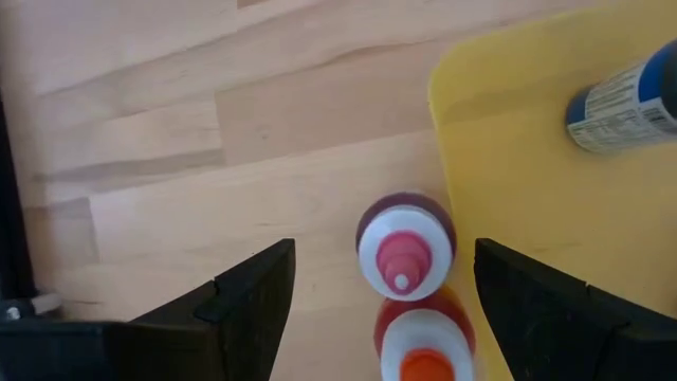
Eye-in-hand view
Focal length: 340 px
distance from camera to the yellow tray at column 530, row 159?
approx. 0.182 m
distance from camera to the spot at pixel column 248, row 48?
approx. 0.206 m
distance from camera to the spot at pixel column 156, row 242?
approx. 0.222 m
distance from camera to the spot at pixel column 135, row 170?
approx. 0.221 m
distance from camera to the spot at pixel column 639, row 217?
approx. 0.175 m
